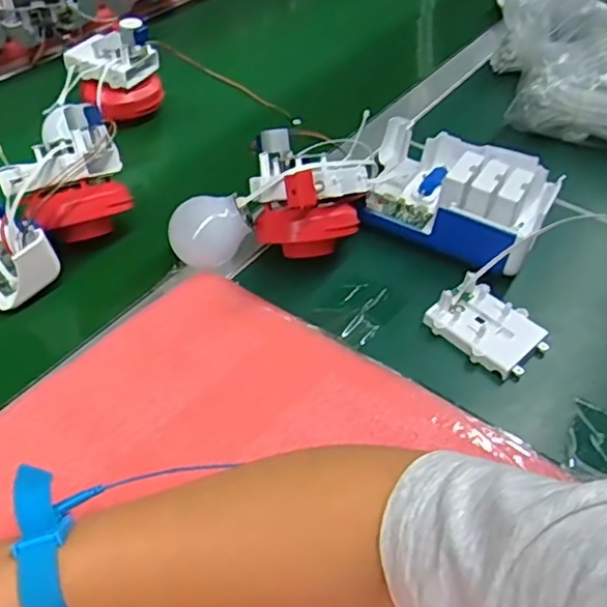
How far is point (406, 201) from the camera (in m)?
0.52
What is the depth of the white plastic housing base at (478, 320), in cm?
51.3
